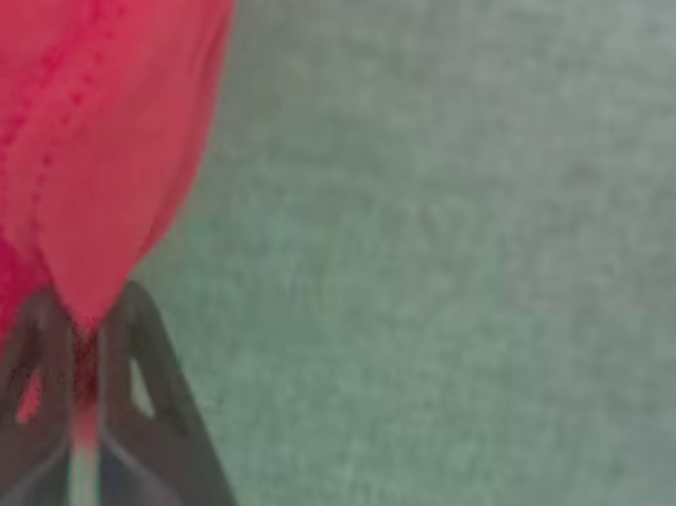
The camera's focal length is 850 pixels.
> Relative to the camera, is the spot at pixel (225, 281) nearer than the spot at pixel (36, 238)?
No.
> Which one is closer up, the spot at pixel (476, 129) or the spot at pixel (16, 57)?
The spot at pixel (16, 57).
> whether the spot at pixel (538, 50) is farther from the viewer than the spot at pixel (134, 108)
Yes.
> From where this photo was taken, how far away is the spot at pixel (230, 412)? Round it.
13 cm.
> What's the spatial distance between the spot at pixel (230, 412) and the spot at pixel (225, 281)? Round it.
2 cm.
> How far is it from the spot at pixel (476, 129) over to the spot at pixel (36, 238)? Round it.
6 cm.
